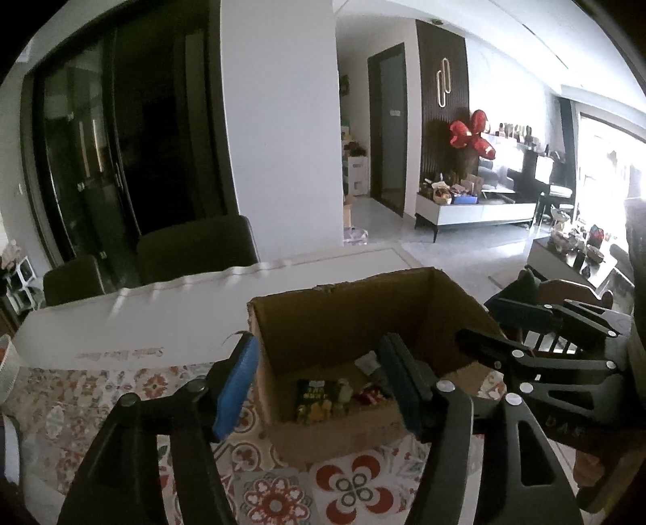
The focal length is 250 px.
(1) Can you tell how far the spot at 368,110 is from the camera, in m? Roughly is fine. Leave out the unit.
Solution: 2.8
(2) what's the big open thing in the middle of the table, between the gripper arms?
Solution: It's an open cardboard box with a few small items inside.
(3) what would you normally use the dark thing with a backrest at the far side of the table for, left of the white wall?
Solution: sitting on
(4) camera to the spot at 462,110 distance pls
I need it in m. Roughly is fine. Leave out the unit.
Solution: 1.9
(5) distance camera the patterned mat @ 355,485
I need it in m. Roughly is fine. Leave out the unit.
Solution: 0.2
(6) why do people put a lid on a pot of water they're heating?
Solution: so it boils faster
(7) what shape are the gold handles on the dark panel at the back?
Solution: They're elongated loops with rounded ends.
